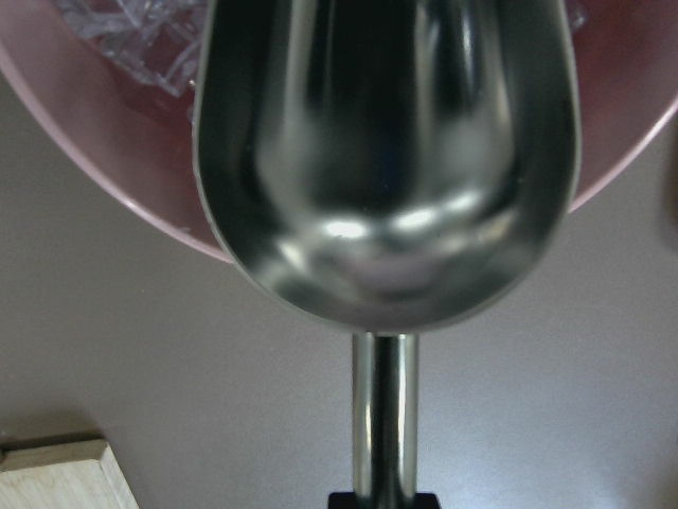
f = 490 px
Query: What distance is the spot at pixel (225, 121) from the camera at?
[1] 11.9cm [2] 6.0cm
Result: [1]
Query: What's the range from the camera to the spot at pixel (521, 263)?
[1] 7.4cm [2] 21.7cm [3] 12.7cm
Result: [3]
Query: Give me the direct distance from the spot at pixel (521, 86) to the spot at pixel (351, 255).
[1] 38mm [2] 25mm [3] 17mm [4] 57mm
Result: [4]
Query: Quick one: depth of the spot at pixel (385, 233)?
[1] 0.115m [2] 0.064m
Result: [1]
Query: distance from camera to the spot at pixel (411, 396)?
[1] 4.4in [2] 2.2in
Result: [1]
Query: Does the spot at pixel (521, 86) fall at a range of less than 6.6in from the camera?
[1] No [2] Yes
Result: [2]
